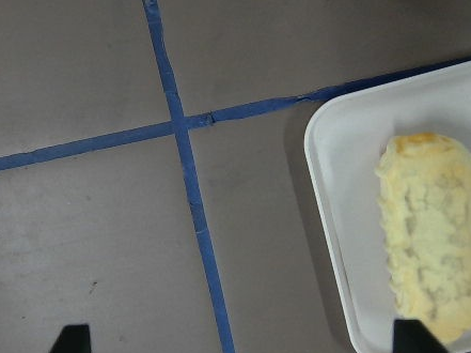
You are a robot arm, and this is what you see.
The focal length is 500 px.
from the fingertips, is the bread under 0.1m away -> No
